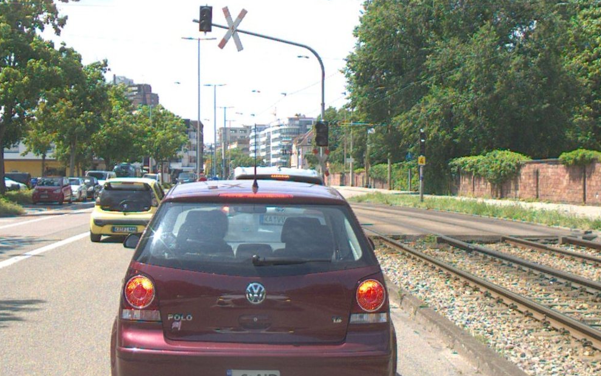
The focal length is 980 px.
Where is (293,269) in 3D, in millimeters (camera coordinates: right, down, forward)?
(-37, 413, 5226)

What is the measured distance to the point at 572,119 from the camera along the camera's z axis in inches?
2908

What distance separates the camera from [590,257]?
1859 centimetres

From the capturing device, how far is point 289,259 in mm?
6375

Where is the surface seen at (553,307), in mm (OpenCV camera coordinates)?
(3091, 1387, 12158)

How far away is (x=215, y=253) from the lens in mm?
5580

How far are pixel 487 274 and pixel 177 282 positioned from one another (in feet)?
38.2

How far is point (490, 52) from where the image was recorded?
2665 inches

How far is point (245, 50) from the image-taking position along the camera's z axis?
98.0ft

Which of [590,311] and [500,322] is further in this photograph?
[590,311]

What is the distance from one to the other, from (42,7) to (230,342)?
50089mm

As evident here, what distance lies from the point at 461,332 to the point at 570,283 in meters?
5.81

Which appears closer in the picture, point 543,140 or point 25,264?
point 25,264

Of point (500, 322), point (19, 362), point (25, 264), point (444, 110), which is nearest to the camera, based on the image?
point (19, 362)

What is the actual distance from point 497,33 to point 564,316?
61.0 m

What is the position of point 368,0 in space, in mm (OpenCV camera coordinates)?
(5192, -13753, 75417)

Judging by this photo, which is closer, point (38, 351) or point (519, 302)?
point (38, 351)

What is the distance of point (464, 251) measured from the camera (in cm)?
2094

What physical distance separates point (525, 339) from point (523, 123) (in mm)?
62302

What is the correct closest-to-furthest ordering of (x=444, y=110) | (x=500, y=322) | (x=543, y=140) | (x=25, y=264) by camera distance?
1. (x=500, y=322)
2. (x=25, y=264)
3. (x=444, y=110)
4. (x=543, y=140)

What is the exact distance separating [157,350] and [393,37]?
69.3 m

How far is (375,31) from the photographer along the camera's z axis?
71807 millimetres

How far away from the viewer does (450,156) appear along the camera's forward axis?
233 ft
